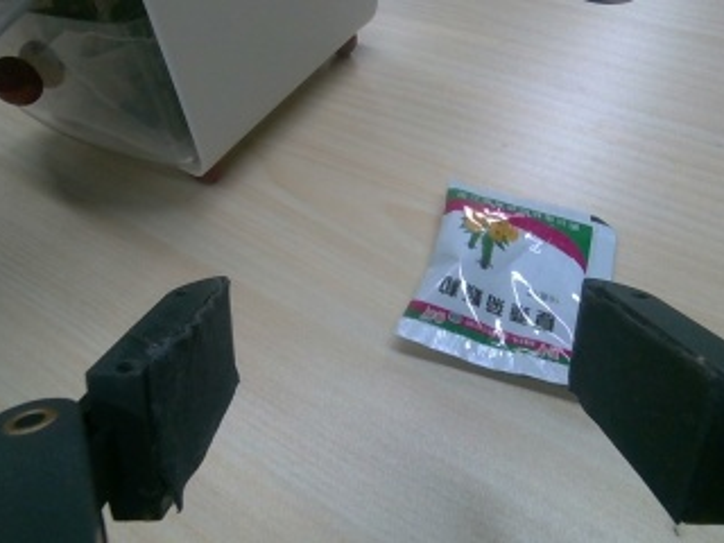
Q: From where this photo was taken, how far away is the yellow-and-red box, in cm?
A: No yellow-and-red box in this image.
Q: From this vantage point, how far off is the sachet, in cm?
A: Approx. 17.9cm.
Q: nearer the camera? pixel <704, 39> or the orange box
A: No orange box in view.
